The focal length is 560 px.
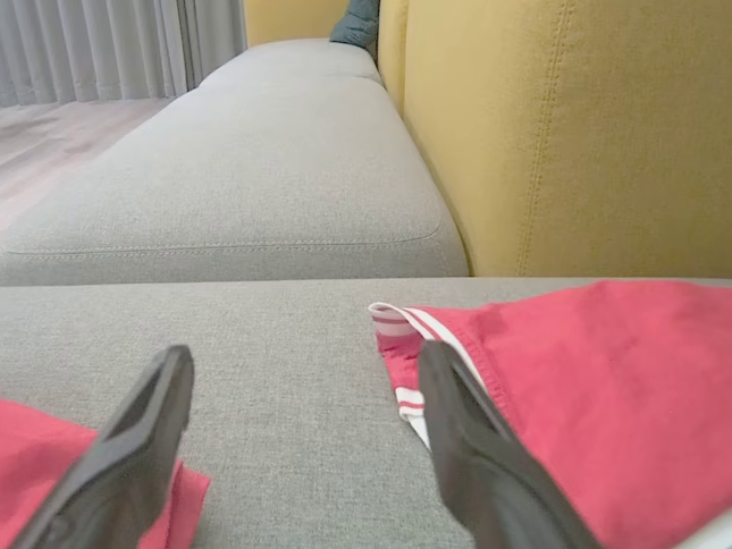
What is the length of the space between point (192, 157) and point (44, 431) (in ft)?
2.04

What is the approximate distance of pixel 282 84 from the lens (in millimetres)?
1373

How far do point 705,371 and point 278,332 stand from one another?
0.22 m

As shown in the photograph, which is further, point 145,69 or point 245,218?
point 145,69

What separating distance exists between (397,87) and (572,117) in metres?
1.16

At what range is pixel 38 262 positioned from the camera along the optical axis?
58.4cm

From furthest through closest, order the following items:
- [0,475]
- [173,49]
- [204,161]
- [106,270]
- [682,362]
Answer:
1. [173,49]
2. [204,161]
3. [106,270]
4. [682,362]
5. [0,475]

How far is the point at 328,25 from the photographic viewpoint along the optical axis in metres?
2.62

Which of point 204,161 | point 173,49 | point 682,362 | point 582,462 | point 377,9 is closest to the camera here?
point 582,462

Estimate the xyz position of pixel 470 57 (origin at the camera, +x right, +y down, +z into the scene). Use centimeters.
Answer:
(12.3, -26.1, 71.0)

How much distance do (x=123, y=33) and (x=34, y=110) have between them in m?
0.74

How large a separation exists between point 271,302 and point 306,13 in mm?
2547

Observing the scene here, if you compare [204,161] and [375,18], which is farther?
[375,18]

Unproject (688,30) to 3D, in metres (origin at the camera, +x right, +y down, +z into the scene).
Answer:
(0.245, -0.186, 0.466)

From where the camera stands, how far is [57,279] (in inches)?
22.88

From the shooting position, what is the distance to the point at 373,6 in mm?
2240

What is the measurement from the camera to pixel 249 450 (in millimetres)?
247

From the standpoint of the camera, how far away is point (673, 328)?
281mm

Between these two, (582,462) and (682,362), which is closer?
(582,462)

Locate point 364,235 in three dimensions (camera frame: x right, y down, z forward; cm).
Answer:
(-0.2, -4.2, 61.4)

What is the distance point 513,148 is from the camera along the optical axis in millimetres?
554

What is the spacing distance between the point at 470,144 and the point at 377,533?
542 mm

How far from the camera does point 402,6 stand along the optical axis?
1.59 m
